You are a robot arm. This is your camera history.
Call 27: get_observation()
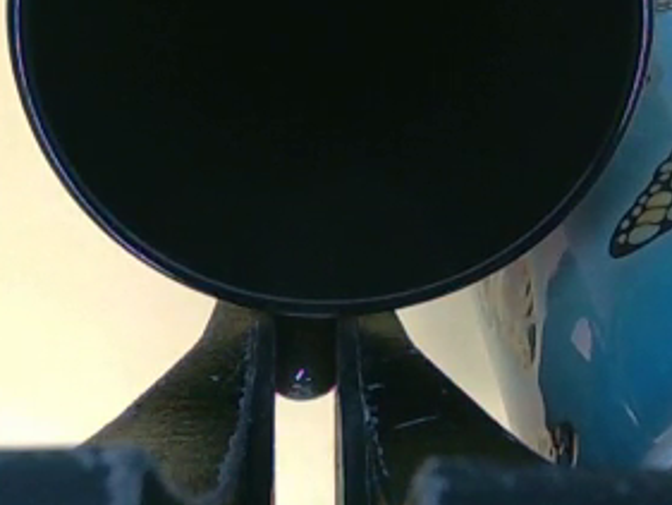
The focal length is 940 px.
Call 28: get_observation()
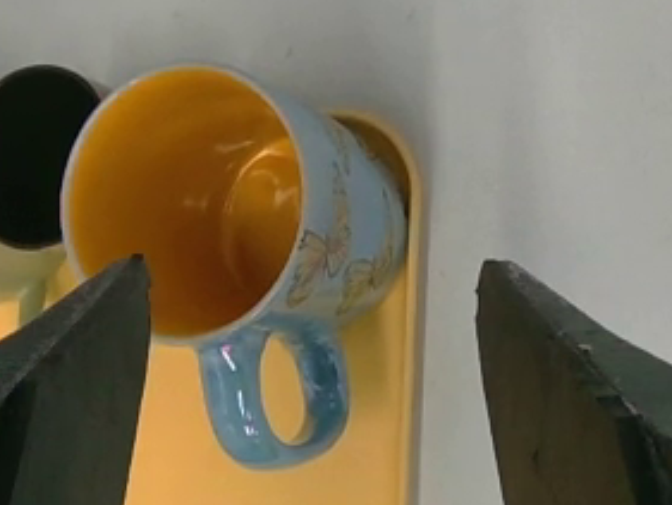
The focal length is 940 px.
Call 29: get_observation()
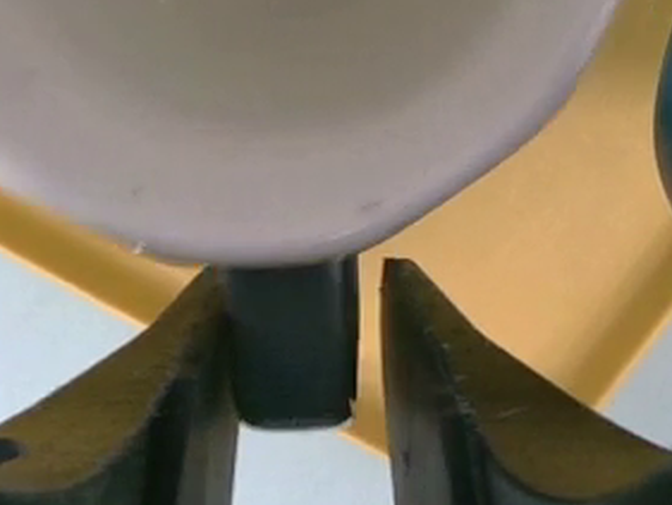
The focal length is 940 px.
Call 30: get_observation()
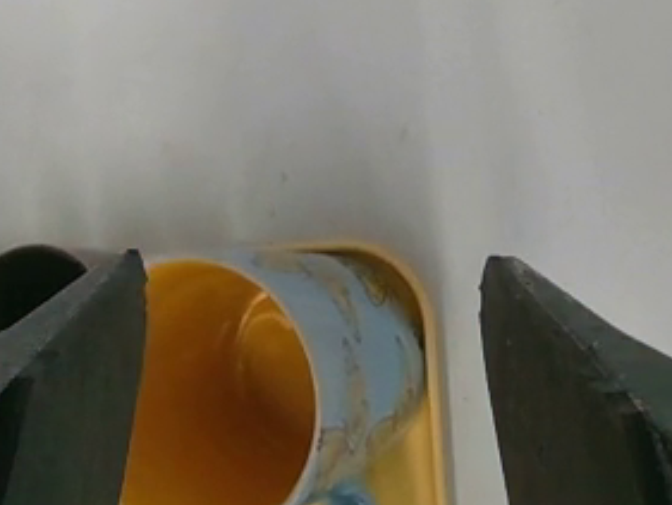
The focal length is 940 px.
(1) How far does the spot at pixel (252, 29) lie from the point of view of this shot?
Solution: 15.6 in
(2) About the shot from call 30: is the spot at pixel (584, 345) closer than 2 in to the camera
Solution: no
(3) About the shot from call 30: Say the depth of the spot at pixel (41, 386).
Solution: 3.8 in
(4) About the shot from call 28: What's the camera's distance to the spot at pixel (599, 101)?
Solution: 14.0 in
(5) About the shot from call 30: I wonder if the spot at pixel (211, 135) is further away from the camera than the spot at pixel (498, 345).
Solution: yes
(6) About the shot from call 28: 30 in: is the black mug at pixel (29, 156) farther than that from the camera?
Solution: no
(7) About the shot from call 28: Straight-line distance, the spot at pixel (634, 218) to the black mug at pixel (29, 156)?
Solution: 9.1 in
